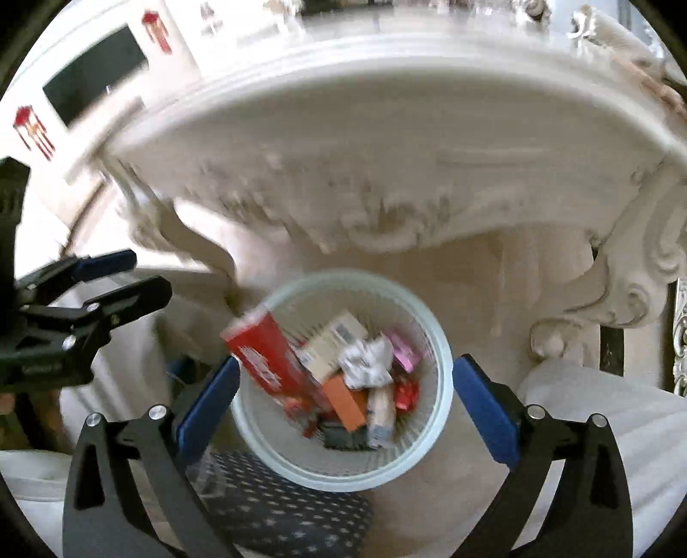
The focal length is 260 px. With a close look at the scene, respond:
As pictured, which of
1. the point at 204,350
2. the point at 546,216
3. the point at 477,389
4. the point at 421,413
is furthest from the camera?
the point at 204,350

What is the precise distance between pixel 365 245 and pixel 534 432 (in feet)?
0.734

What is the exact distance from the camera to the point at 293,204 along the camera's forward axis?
0.229 m

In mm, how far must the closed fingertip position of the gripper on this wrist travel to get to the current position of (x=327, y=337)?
207

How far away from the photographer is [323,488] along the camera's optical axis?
204 millimetres

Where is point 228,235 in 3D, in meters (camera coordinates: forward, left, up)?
(0.725, 0.357, 0.141)

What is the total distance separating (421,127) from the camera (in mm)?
126

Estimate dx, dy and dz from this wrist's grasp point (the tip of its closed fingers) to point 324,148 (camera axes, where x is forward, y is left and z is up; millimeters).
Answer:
(33, 16, 127)

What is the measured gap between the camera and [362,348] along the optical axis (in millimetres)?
288

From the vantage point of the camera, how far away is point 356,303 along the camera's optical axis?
0.342 metres

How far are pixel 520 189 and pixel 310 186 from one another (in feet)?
0.546

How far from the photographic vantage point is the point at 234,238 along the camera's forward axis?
0.713 meters

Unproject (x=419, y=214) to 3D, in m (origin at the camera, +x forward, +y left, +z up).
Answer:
(0.208, -0.060, 0.056)

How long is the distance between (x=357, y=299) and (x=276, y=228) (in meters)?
0.135

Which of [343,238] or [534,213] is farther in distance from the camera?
[343,238]

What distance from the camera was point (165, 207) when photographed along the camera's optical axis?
1.150ft

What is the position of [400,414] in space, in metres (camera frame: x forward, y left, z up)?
(0.313, -0.071, -0.175)

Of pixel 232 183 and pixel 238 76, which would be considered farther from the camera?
pixel 232 183

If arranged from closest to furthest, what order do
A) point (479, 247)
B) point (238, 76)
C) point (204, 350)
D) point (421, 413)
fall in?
point (238, 76)
point (421, 413)
point (204, 350)
point (479, 247)

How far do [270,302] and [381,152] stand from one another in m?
0.225

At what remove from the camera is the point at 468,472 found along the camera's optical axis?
344mm

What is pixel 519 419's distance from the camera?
0.060 meters

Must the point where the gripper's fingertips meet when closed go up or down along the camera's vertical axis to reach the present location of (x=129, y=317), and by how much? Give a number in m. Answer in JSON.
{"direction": "up", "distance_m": 0.020}

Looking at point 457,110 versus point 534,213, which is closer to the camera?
point 457,110

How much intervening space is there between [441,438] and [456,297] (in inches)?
10.95

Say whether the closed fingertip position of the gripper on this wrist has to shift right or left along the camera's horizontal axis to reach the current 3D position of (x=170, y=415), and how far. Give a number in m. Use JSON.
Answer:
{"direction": "left", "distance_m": 0.055}

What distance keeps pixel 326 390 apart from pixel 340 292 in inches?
4.80
